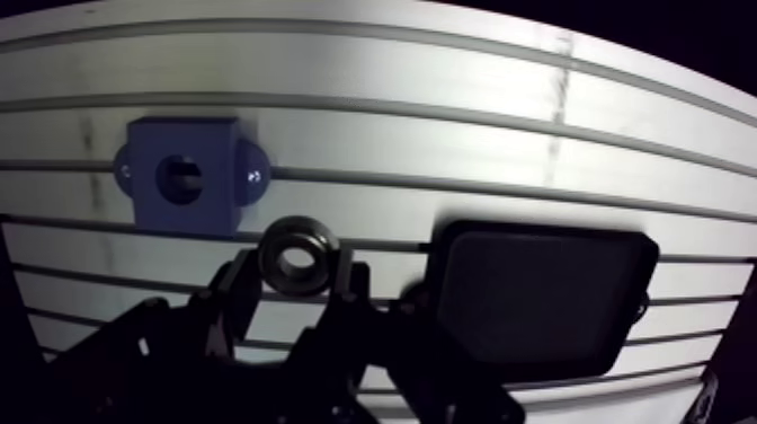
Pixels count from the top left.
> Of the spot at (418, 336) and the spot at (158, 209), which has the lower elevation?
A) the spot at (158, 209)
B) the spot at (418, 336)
A)
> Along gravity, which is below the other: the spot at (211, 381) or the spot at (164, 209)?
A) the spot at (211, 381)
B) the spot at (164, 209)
B)
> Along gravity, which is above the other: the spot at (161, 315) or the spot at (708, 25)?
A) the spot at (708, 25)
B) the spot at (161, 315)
B)
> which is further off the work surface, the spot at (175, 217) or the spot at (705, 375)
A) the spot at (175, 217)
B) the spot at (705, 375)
A)
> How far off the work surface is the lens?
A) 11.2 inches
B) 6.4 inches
A)
